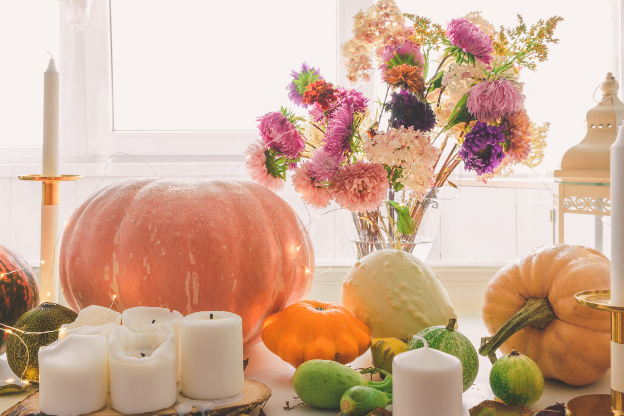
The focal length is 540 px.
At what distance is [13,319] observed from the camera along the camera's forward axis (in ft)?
2.80

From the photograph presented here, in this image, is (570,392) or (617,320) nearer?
(617,320)

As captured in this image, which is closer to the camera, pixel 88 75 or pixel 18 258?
pixel 18 258

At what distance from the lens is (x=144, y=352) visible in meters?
0.64

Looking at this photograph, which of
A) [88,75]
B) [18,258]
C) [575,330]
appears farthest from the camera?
[88,75]

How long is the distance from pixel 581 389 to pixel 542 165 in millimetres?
734

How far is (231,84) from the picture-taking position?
136 cm

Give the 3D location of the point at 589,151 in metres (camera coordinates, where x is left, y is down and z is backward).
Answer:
(-0.48, -0.10, -0.93)

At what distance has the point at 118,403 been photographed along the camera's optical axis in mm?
615

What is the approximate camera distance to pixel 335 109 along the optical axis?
0.92 metres

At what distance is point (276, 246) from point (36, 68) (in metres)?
0.88

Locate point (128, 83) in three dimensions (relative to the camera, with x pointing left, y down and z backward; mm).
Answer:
(462, -315, -1346)

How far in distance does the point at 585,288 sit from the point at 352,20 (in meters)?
0.88

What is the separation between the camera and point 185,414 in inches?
24.6

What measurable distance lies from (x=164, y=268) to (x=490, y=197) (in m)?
0.92

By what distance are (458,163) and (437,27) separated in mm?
242

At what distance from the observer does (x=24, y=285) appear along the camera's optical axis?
0.87 meters

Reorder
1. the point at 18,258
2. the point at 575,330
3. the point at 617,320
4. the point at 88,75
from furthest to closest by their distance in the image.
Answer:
the point at 88,75
the point at 18,258
the point at 575,330
the point at 617,320

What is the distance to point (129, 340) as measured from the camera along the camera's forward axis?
645mm

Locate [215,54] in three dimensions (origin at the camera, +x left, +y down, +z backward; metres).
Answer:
(0.24, -0.39, -1.35)

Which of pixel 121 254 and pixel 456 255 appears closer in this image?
pixel 121 254

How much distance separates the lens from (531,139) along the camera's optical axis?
91 cm

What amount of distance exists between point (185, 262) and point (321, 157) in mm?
274
